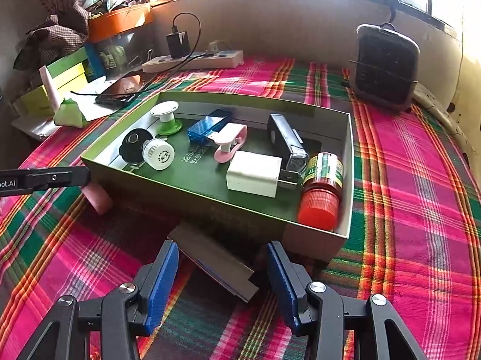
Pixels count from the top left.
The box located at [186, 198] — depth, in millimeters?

146 millimeters.

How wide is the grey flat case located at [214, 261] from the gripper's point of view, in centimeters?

2.0 centimeters.

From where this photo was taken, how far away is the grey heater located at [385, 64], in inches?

8.4 inches.

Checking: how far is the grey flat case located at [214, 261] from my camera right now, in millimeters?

134 millimeters.

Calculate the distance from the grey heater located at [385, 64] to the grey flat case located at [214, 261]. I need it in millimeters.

359 millimeters.

